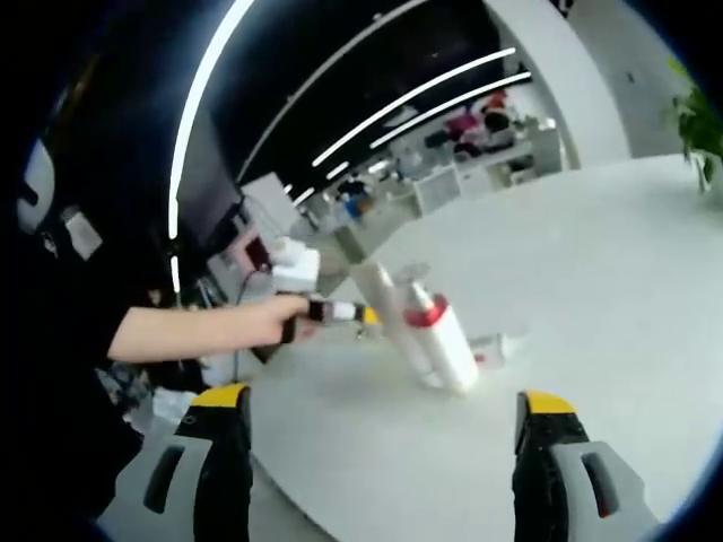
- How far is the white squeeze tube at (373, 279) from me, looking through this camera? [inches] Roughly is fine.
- 9 in
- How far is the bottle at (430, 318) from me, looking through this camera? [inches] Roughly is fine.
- 8 in
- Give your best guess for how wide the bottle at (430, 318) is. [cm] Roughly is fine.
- 4 cm
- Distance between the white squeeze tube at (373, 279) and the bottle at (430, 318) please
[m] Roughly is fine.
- 0.07 m
